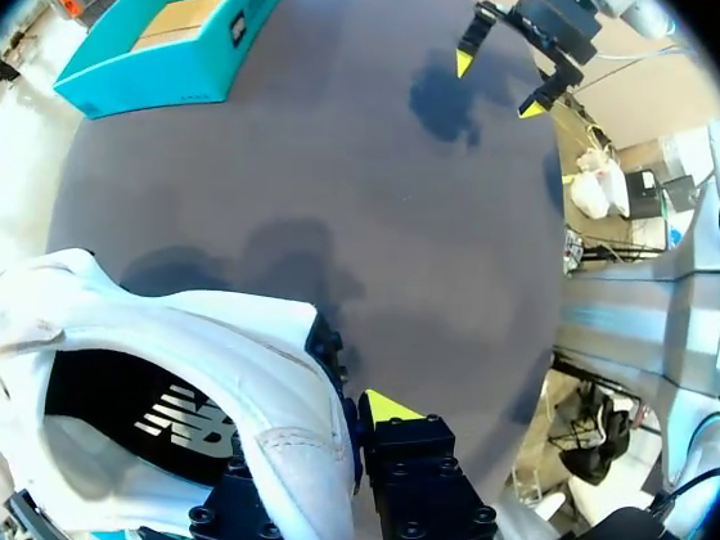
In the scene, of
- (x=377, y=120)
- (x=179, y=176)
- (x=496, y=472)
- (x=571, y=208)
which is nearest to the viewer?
(x=179, y=176)

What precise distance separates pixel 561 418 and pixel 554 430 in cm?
10.2

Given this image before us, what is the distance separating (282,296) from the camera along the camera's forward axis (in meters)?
0.33

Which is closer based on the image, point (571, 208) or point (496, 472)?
point (496, 472)

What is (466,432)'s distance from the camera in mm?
380

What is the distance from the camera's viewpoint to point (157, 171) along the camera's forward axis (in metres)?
0.29

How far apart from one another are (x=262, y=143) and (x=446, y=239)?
28.7 cm

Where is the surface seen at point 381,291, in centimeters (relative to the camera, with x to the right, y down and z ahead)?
(2.8, 2.7, 35.2)

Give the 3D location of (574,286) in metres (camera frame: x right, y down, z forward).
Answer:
(0.688, 0.037, 0.672)

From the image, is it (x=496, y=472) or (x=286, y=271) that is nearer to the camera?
(x=286, y=271)

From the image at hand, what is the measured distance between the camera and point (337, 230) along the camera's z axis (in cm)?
34.1

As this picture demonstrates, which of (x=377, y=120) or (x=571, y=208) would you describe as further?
(x=571, y=208)

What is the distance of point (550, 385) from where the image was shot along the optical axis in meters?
1.39

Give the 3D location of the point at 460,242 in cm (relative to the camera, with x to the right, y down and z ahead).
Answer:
(14.8, -4.2, 37.9)

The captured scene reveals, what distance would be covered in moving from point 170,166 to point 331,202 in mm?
239

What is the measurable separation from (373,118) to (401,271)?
227 mm

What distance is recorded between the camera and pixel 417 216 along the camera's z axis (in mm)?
365

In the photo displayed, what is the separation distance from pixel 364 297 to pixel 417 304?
0.244 feet

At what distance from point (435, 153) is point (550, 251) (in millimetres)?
287

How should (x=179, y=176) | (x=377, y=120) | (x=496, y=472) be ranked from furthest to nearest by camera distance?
(x=496, y=472) → (x=377, y=120) → (x=179, y=176)

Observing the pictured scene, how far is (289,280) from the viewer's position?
328 mm

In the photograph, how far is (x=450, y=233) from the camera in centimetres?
37.5

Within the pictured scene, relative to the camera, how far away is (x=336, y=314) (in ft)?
1.11
